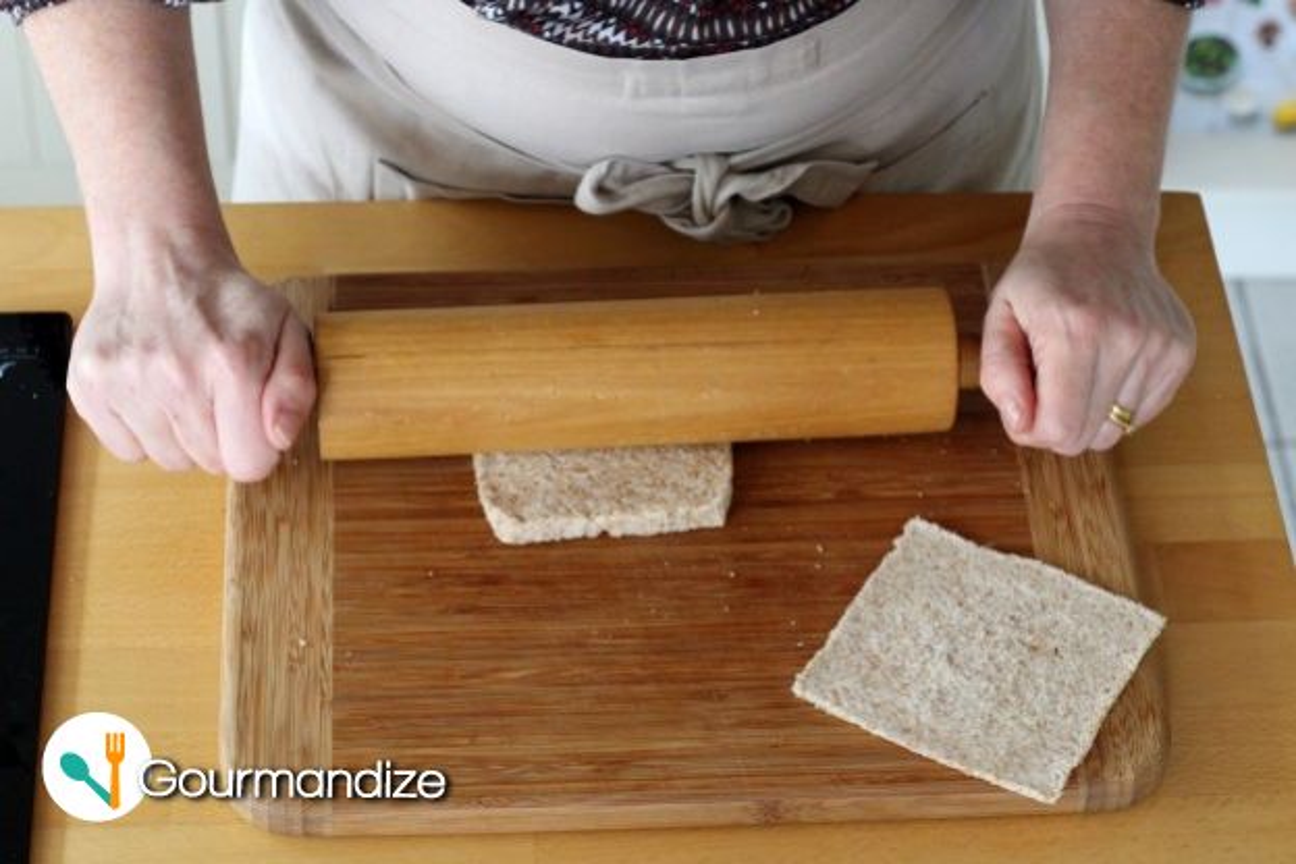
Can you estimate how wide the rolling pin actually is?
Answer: To fit around the rolling pin, the fingers should spread 5.5 cm.
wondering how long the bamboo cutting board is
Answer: The real-world length of the bamboo cutting board comes to approximately 35.1 cm.
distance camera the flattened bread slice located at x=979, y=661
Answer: Judging by eye, the flattened bread slice located at x=979, y=661 is 104.6 cm from the camera.
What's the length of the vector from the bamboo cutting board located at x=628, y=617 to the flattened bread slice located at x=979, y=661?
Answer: As the crow flies, the bamboo cutting board located at x=628, y=617 to the flattened bread slice located at x=979, y=661 is 13.6 cm.
